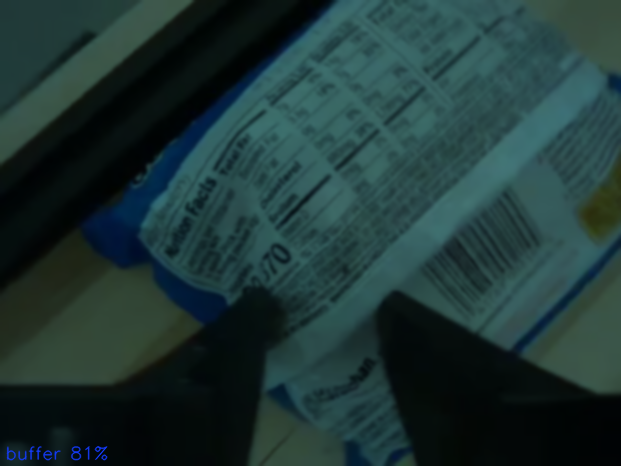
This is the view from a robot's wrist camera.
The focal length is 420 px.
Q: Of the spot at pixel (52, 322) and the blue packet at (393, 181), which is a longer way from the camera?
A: The spot at pixel (52, 322).
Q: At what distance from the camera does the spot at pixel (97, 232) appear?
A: ~4.1 inches.
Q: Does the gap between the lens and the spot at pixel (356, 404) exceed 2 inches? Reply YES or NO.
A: YES.
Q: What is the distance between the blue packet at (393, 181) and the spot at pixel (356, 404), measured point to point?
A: ~2.1 inches.
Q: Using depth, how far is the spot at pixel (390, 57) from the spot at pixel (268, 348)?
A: ~2.8 inches.
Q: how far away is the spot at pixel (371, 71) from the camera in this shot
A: ~3.6 inches.
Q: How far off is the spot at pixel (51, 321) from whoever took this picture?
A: ~4.4 inches.
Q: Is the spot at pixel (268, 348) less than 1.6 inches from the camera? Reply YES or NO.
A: NO.
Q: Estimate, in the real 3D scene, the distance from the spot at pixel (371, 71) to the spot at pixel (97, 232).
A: ~3.0 inches.
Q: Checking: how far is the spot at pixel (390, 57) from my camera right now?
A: ~3.6 inches.
